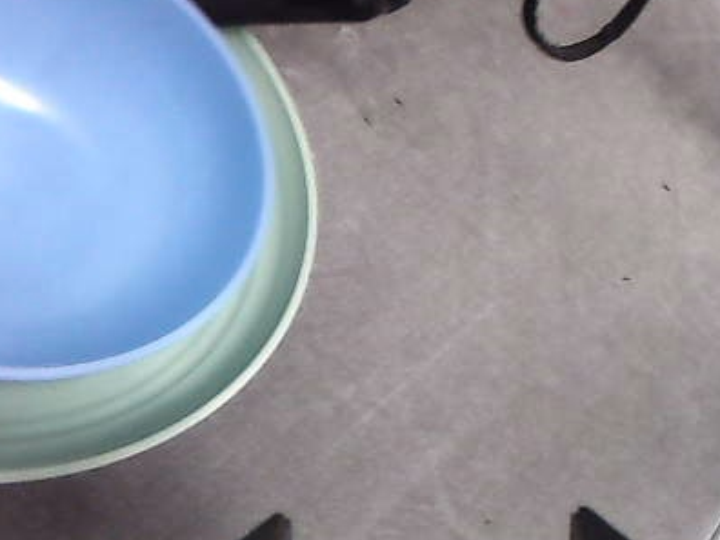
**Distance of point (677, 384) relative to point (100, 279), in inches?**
approx. 10.7 inches

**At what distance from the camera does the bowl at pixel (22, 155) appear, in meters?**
approx. 0.292 meters

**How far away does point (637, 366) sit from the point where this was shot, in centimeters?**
approx. 39.2 centimeters

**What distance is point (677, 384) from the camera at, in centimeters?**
approx. 39.5 centimeters

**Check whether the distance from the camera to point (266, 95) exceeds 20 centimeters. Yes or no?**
yes

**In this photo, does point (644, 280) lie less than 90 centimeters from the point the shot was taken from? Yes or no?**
yes

